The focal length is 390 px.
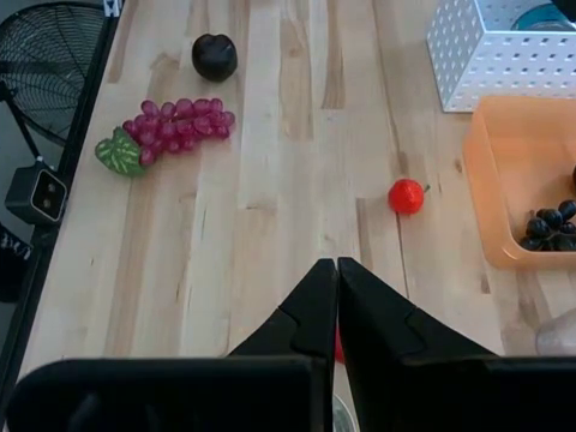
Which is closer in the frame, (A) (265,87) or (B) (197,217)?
(B) (197,217)

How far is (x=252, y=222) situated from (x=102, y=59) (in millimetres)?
323

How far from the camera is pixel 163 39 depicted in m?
0.550

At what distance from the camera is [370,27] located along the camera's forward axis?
563 mm

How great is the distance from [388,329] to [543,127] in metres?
0.503

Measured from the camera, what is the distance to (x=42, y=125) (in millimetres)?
1289

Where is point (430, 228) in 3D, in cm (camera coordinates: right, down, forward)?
(15.6, 1.4, 42.0)

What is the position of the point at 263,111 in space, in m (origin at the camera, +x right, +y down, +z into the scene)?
(-0.030, -0.132, 0.492)

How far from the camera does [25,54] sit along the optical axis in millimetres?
1082

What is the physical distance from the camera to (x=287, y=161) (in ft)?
1.507

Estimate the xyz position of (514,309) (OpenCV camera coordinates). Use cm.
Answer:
(22.8, 9.4, 38.0)

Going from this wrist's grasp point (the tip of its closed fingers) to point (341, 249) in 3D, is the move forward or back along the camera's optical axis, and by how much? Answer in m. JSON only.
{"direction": "forward", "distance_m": 0.302}

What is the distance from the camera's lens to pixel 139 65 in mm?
528

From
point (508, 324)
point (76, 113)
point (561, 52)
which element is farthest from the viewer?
point (76, 113)

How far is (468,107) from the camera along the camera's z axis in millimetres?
481

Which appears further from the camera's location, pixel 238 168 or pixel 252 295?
pixel 238 168

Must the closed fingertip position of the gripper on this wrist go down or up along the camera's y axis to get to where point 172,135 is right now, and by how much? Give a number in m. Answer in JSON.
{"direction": "up", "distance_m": 0.107}

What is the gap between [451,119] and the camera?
487 mm

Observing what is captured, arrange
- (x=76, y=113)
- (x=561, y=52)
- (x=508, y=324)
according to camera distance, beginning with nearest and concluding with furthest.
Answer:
(x=508, y=324)
(x=561, y=52)
(x=76, y=113)

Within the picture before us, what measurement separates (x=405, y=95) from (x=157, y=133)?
0.312 metres

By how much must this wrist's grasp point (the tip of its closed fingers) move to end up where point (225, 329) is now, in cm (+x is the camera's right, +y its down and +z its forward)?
(-7.5, 9.0, 26.7)

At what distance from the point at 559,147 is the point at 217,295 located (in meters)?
0.446

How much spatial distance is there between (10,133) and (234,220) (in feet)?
4.965

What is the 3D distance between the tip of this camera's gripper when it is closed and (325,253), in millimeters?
302

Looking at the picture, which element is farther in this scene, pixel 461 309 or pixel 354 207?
pixel 354 207

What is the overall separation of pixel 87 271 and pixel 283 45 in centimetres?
38.3

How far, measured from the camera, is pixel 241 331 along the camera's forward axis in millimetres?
374
